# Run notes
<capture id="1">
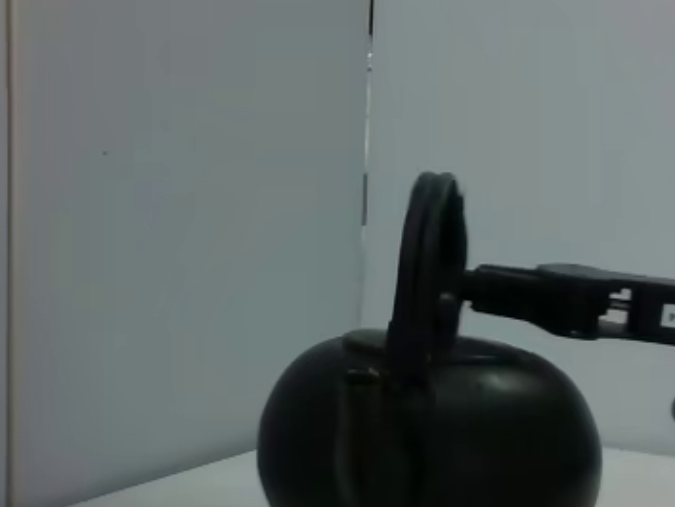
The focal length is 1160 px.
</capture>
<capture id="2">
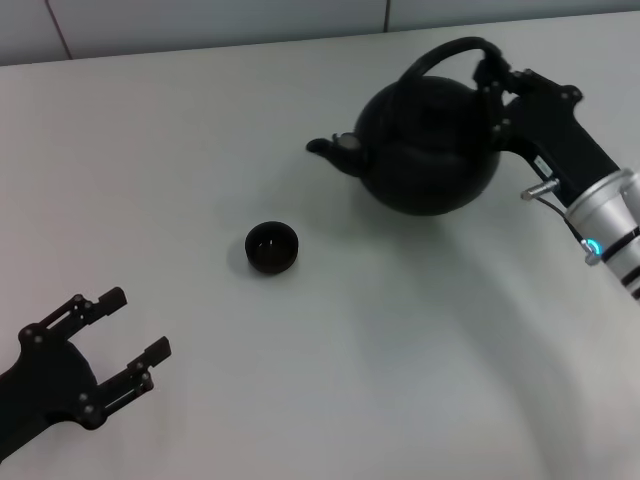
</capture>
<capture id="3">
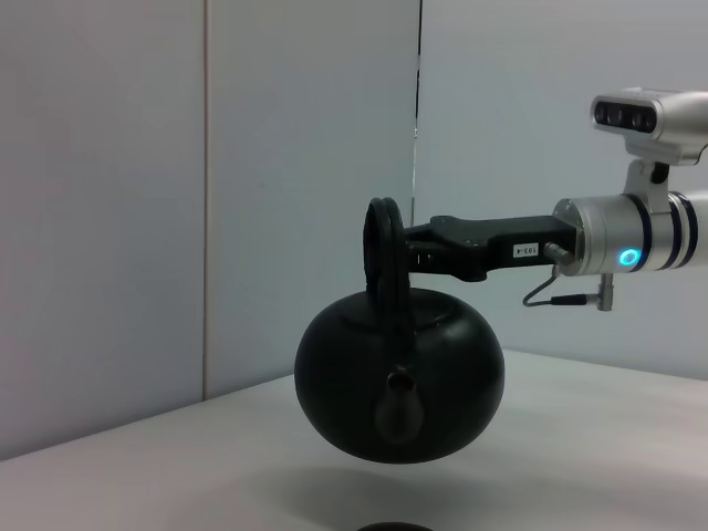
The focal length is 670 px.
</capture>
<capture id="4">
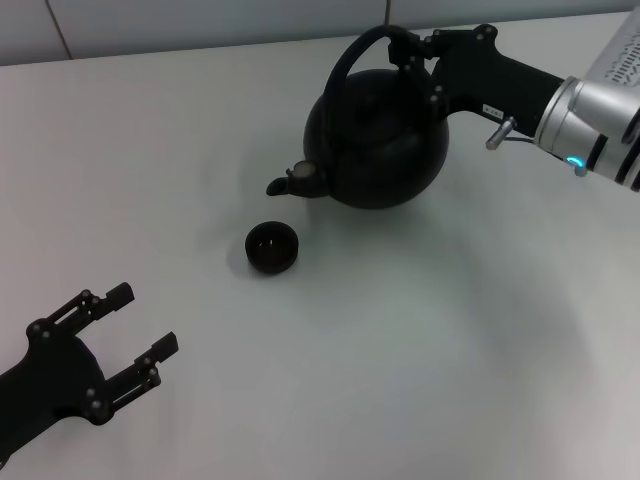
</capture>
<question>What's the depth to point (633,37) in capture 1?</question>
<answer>It's about 88.6 cm away.</answer>
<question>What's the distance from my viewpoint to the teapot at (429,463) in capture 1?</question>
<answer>Looks like 38.6 cm.</answer>
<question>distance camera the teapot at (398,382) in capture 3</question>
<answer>37.0 cm or so.</answer>
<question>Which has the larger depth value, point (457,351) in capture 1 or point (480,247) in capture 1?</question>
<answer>It's point (480,247) in capture 1.</answer>
